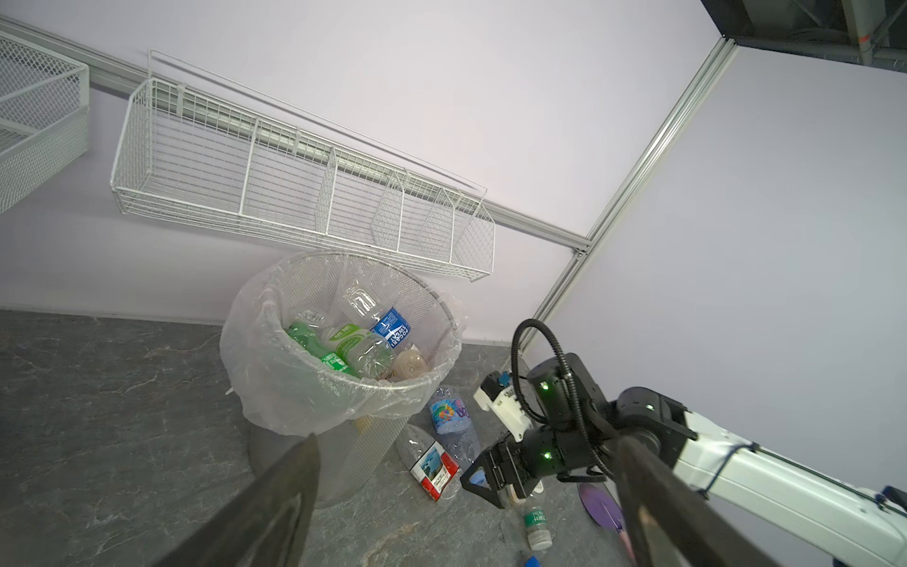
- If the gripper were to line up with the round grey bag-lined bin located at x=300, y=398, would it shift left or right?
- Left.
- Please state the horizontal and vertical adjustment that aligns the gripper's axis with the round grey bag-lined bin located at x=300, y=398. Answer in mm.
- 158 mm left and 157 mm down.
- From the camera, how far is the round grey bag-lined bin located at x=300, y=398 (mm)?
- 321 mm.
